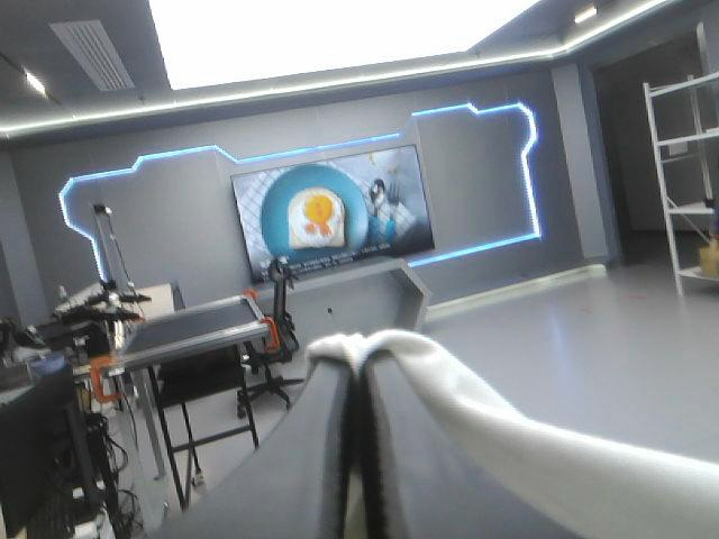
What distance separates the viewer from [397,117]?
5.831m

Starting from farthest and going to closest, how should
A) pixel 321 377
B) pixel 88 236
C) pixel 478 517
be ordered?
1. pixel 88 236
2. pixel 321 377
3. pixel 478 517

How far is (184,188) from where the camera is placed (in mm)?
5379

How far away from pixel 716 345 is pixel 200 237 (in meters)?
4.306

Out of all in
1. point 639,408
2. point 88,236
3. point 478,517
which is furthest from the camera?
point 88,236

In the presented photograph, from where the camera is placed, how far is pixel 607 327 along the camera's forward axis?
15.048 feet

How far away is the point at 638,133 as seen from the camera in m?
6.151

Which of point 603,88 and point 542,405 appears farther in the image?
point 603,88

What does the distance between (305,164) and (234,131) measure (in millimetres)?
765

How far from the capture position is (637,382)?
3.486m

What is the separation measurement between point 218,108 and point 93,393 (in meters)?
3.415

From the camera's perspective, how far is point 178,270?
5328 mm

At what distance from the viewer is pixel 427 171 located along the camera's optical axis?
19.422 feet

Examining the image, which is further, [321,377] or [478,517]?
[321,377]

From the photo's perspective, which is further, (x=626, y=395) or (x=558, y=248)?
(x=558, y=248)

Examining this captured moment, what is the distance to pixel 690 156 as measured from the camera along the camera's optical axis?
17.706 feet

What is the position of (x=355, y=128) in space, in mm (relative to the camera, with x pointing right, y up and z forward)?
(7, 1173, 5733)

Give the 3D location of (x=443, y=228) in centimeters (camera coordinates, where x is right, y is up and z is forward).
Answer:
(94.2, 14.3, 592.1)

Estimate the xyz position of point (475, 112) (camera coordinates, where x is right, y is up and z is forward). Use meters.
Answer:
(1.312, 1.405, 6.049)

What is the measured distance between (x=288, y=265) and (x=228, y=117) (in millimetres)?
1583

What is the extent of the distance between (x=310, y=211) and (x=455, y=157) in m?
1.709

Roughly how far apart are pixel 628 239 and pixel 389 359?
7028 millimetres

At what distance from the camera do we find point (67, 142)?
5335 mm
